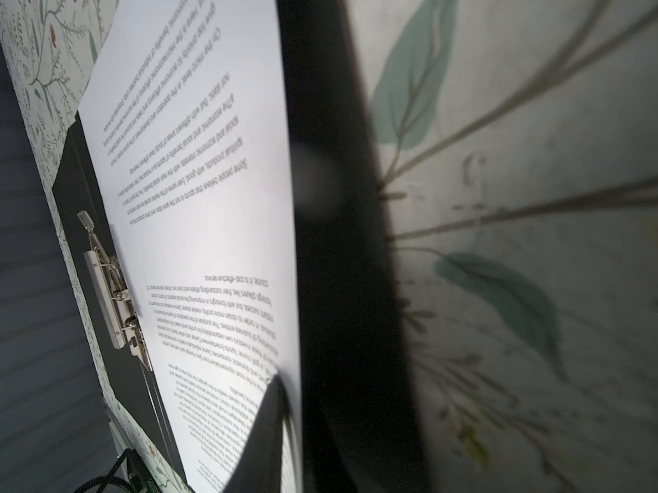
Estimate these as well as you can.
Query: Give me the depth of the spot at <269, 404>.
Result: 7.9 centimetres
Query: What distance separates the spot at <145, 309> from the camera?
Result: 18.7 centimetres
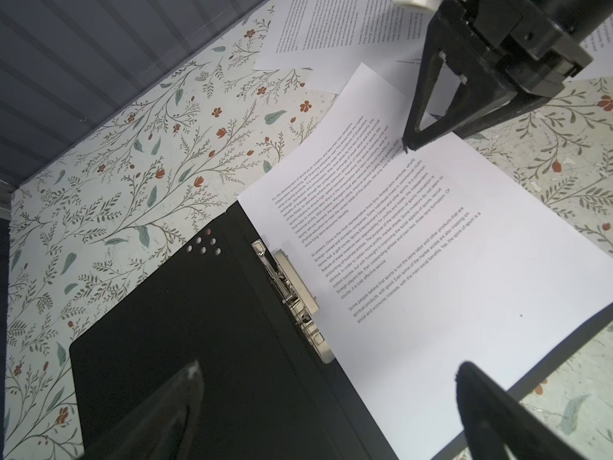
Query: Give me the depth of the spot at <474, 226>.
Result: 22.5 centimetres
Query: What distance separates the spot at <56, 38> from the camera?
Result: 42.0 centimetres
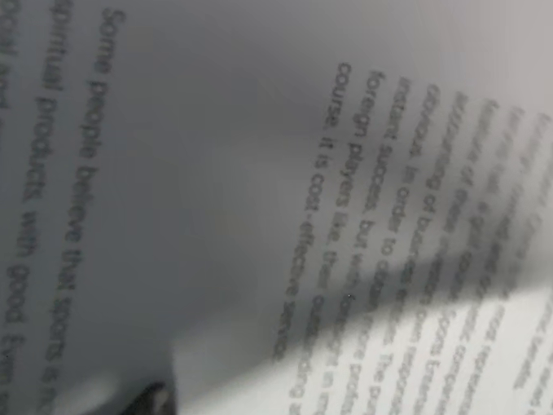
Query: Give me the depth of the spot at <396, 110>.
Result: 10.3 centimetres
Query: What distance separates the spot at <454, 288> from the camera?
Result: 11.9 centimetres
